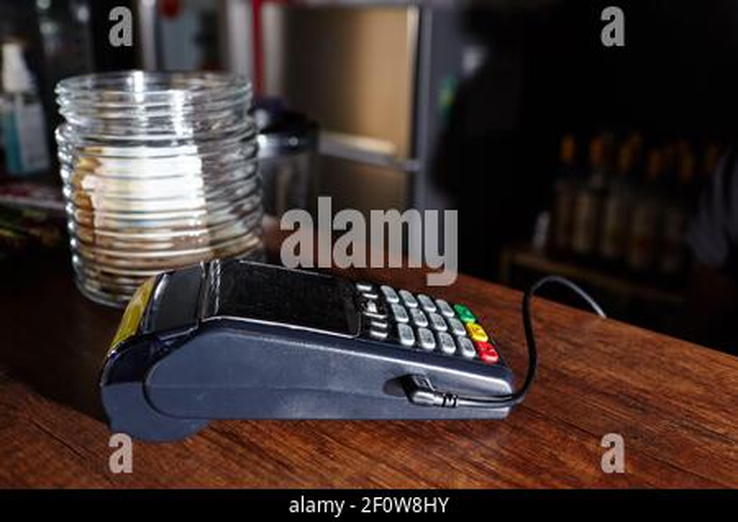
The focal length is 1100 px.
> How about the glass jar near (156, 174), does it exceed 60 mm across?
yes
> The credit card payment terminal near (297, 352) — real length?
182 mm
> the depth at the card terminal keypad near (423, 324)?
503 mm
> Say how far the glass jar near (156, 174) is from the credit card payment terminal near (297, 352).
149 mm
